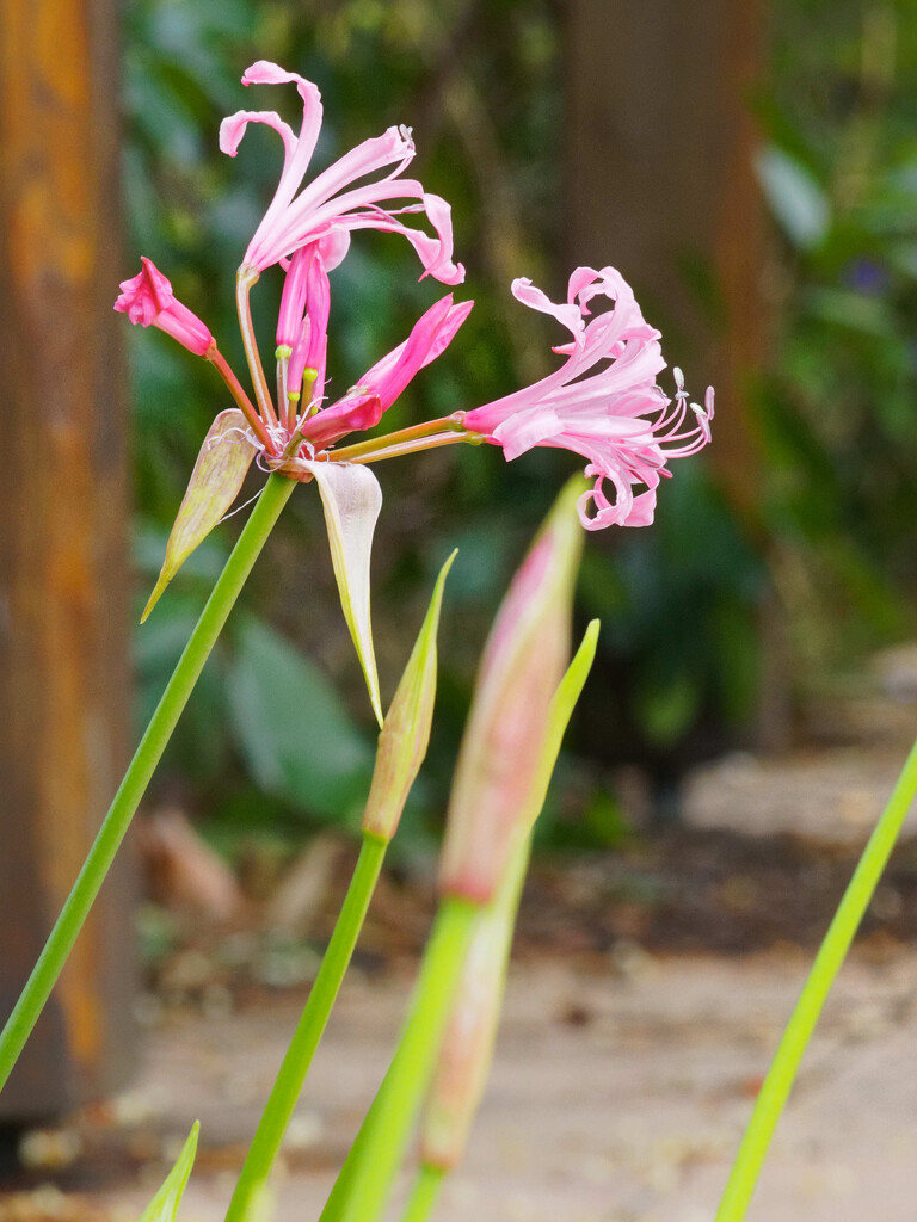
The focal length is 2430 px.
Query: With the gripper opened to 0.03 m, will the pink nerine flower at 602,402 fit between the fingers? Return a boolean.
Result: false
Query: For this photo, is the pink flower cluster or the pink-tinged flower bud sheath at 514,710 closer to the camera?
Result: the pink-tinged flower bud sheath
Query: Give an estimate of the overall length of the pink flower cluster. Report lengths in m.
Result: 0.116 m
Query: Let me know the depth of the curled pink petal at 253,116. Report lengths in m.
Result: 0.516 m
